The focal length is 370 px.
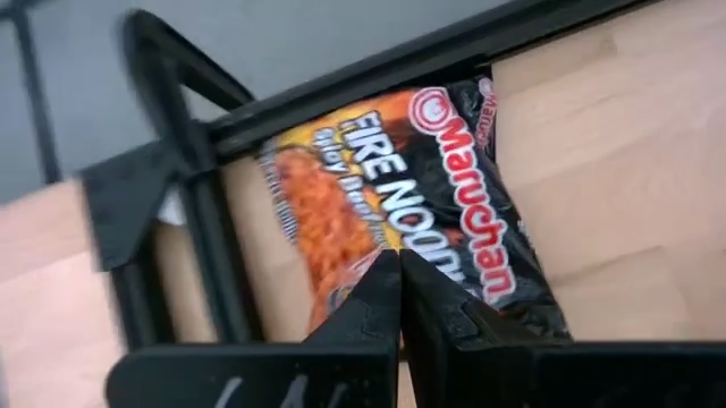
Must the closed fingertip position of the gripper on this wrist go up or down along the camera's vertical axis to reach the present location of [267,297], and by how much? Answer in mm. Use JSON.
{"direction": "down", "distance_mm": 31}

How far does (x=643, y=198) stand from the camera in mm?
175

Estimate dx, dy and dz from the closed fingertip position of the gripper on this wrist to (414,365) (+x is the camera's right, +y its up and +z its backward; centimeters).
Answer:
(0.1, -1.7, 2.6)

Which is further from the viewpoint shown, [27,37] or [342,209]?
[27,37]

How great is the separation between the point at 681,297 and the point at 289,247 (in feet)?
0.634

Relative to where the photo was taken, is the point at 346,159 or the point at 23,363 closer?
the point at 346,159

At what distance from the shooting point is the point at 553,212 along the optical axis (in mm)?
181

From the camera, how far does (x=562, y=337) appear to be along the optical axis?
0.156 m

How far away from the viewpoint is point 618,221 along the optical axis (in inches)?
6.93

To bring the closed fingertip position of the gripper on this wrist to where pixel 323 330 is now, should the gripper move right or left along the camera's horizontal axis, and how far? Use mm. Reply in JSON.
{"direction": "left", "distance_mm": 17}

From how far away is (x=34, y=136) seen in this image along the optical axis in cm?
133.8

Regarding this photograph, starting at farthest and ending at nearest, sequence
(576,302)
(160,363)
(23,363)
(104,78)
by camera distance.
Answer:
(104,78)
(23,363)
(576,302)
(160,363)

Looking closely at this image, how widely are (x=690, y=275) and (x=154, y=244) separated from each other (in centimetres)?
27.6

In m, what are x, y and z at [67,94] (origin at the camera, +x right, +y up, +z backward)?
(-1.091, 0.412, -1.326)

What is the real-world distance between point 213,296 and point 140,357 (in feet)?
0.559

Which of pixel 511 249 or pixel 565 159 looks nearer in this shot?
pixel 511 249

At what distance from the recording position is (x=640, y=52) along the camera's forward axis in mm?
180

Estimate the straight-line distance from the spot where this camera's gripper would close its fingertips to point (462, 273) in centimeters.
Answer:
5.4

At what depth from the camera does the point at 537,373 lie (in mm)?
35

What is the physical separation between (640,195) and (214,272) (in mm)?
216

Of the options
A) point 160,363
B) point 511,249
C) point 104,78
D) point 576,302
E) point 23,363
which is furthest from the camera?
point 104,78

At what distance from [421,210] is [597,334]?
0.106m

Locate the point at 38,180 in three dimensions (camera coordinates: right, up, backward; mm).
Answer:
(-1187, 96, -1313)

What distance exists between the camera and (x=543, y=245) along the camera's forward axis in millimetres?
181

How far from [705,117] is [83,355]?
1.173 feet

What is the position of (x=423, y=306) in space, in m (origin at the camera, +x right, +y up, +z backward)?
(0.012, -0.020, -0.073)

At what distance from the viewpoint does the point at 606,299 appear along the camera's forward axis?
0.571ft
